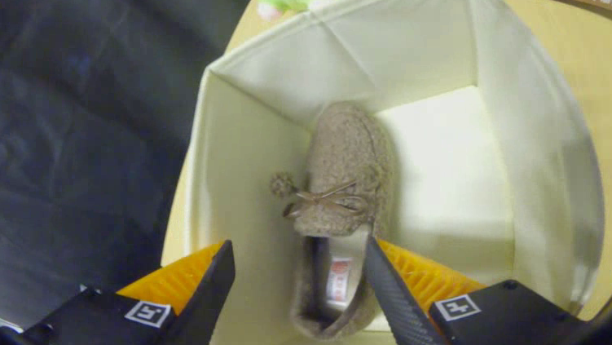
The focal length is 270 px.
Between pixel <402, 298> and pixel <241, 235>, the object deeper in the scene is pixel <241, 235>.
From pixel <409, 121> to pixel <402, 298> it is 7.8 in.
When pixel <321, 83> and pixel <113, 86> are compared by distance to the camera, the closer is pixel <321, 83>.
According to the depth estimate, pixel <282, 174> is 9.0 in from the camera.
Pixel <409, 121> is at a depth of 9.5 in.
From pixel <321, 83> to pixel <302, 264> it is 7.1 in.
